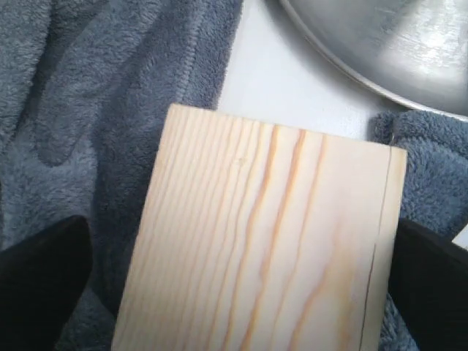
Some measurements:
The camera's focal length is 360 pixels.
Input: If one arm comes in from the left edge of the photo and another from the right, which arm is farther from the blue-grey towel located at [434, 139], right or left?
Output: left
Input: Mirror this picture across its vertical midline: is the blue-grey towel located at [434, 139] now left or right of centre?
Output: left
